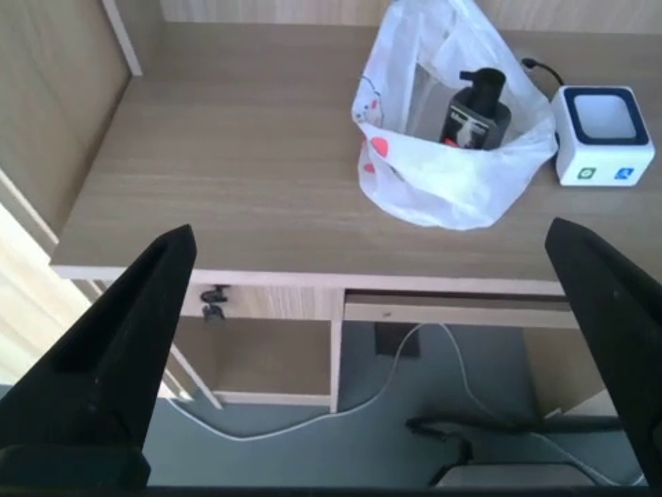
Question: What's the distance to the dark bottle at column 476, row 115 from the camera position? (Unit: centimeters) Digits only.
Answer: 47.9

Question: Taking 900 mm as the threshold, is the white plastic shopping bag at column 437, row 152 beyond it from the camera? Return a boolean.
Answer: false

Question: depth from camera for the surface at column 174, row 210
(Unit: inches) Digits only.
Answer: 20.4

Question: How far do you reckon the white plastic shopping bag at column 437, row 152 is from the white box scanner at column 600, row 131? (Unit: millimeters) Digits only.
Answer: 219

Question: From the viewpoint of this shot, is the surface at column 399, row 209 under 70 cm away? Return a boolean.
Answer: true

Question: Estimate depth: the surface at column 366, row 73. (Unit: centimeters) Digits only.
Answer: 54.0

